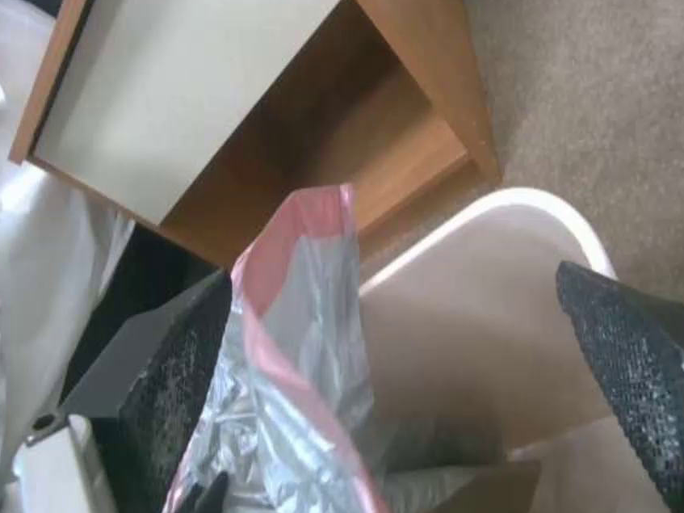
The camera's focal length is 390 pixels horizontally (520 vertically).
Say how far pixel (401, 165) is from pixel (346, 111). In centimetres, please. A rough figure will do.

They're about 19 cm apart.

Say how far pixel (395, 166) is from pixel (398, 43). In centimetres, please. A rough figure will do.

They're about 20 cm apart.

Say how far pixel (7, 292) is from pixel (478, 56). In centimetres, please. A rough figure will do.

They're about 67 cm apart.

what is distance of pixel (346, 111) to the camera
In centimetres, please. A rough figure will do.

I'd estimate 71 cm.

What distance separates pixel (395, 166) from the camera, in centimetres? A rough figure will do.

Depth: 58 cm.

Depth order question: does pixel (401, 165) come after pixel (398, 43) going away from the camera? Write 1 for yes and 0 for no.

1

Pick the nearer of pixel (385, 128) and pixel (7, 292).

Pixel (7, 292), by the look of it.

